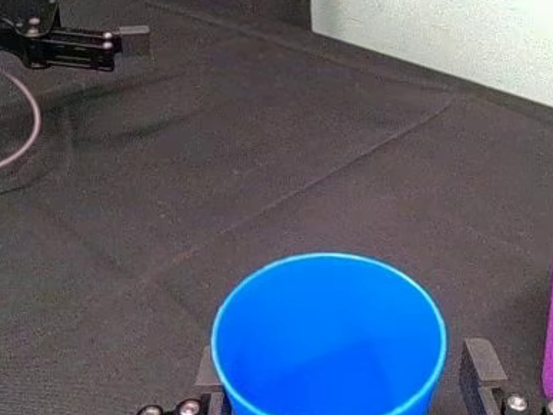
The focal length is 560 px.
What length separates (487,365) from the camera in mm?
162

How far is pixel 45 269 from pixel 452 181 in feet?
0.817

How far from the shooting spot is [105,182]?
0.381 meters

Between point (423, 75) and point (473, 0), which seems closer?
point (423, 75)

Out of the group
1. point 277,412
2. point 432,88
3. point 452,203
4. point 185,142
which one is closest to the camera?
point 277,412

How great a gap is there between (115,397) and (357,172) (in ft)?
0.684

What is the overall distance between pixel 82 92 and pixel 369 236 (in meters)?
0.318

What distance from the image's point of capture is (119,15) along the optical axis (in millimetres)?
707

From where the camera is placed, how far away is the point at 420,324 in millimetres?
168

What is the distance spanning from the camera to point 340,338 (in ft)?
0.647

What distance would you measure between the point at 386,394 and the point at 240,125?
0.284m

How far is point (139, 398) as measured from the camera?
239 millimetres

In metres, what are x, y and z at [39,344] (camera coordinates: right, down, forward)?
(-0.109, 0.063, 0.267)

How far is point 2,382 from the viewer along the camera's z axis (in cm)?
25.1

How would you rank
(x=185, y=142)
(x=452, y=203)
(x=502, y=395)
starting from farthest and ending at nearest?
1. (x=185, y=142)
2. (x=452, y=203)
3. (x=502, y=395)

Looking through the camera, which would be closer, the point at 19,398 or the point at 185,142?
the point at 19,398

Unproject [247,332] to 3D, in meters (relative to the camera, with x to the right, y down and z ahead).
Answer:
(-0.009, 0.039, 0.178)

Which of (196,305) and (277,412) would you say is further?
(196,305)

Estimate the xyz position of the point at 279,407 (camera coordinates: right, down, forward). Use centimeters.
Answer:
(0.1, 7.1, 20.3)

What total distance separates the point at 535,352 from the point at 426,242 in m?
0.086

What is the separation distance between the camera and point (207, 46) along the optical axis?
599 millimetres

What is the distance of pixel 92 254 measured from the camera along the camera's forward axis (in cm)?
32.0

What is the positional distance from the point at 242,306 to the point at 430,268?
152 millimetres
